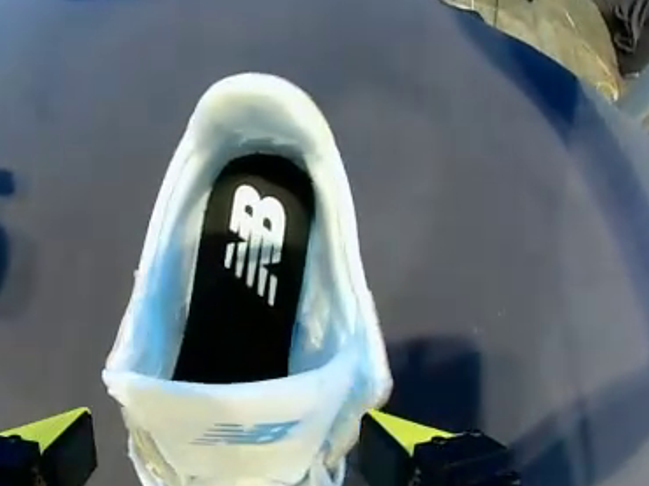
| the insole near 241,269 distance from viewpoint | 18.4 cm. |
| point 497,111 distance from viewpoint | 28.2 cm. |
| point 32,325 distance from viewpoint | 19.5 cm. |
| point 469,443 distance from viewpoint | 7.1 cm. |
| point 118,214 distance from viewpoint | 22.0 cm. |
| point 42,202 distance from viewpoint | 21.3 cm. |
